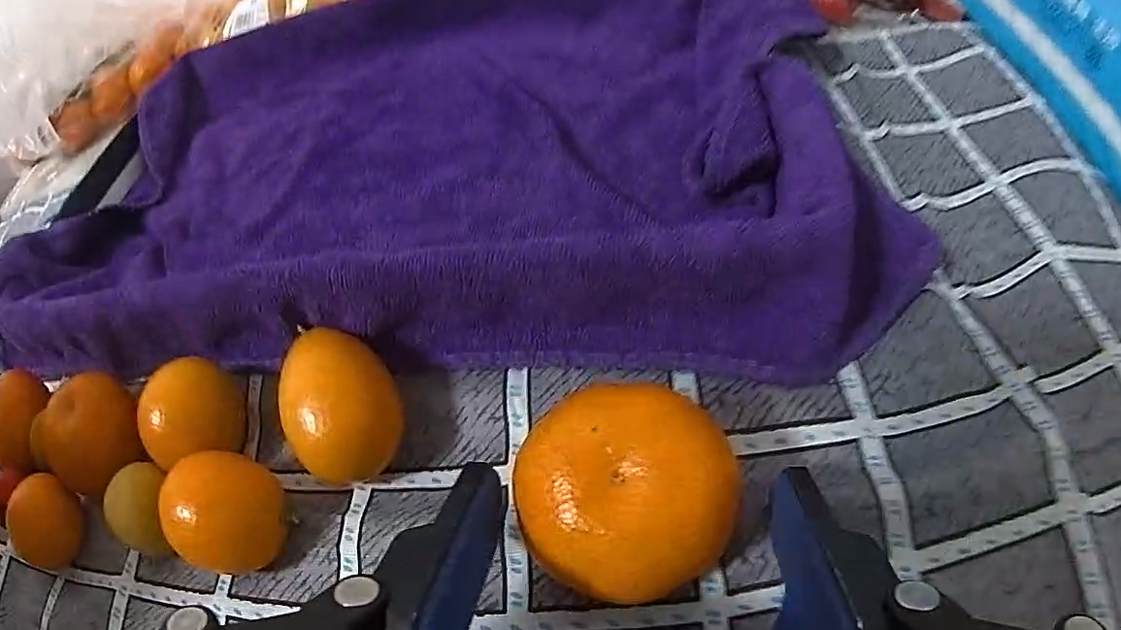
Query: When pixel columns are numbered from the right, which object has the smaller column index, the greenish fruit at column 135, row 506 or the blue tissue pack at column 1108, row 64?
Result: The blue tissue pack.
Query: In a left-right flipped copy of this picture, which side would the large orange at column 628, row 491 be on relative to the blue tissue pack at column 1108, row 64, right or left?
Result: Right.
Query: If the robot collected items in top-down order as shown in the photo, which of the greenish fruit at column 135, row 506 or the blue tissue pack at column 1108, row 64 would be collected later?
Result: The greenish fruit.
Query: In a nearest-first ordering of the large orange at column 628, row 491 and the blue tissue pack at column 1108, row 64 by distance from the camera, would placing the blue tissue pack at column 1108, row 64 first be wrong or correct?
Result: Wrong.
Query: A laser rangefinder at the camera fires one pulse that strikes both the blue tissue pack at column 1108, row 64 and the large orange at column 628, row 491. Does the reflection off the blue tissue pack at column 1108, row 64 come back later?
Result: Yes.
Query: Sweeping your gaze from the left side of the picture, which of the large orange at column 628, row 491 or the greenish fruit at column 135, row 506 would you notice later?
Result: The large orange.
